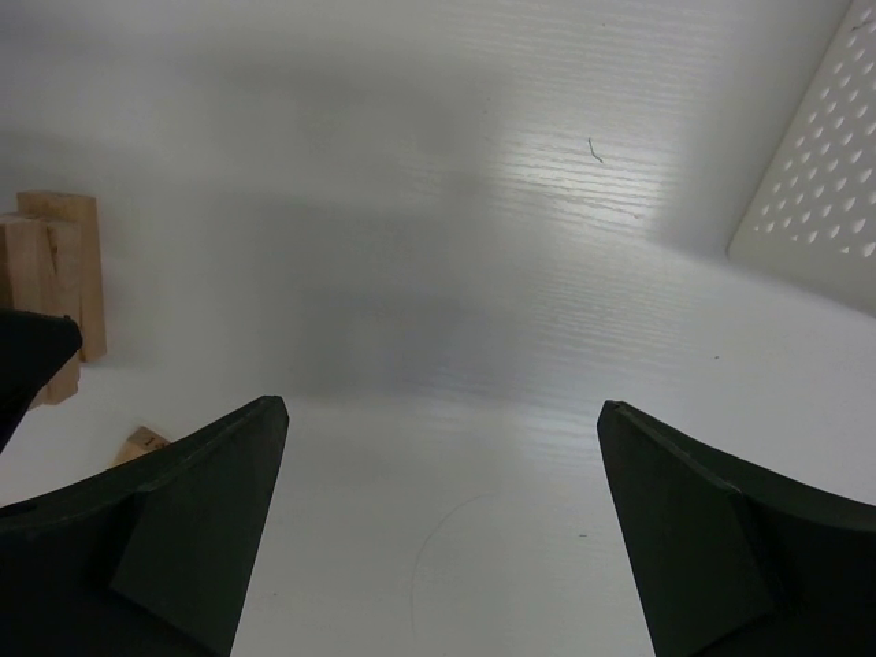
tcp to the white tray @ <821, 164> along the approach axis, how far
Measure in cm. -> 8.5 centimeters
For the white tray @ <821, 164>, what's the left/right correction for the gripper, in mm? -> Right by 135 millimeters
